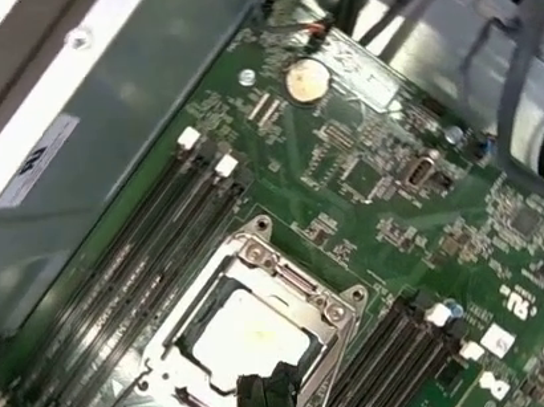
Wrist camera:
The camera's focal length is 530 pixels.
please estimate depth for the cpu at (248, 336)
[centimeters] 24.3
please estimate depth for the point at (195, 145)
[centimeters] 24.2
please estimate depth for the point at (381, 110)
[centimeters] 25.4
